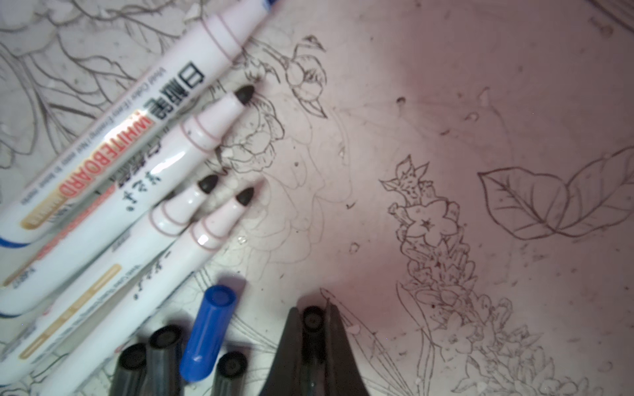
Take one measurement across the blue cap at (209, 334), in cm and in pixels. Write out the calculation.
Actual size ≈ 1.2 cm
Edges: (192, 329), (223, 339)
Size in the image = √((223 − 192)² + (339 − 329)²) = 33 px
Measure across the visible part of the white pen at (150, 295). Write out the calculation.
Actual size ≈ 1.1 cm
Edges: (138, 283), (160, 305)
Size in the image = √((160 − 138)² + (305 − 283)²) = 31 px
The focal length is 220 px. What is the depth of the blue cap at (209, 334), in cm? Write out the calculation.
Depth = focal length × actual size ÷ size in the image = 220 × 1.2 ÷ 33 = 8.0 cm
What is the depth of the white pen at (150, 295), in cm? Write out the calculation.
Depth = focal length × actual size ÷ size in the image = 220 × 1.1 ÷ 31 = 7.8 cm
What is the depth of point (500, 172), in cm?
8.5
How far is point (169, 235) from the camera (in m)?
0.08
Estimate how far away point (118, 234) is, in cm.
8.2
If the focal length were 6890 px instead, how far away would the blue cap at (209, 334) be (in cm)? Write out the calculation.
Depth = focal length × actual size ÷ size in the image = 6890 × 1.2 ÷ 33 = 250.5 cm
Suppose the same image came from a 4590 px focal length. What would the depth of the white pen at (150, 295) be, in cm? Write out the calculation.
Depth = focal length × actual size ÷ size in the image = 4590 × 1.1 ÷ 31 = 162.9 cm
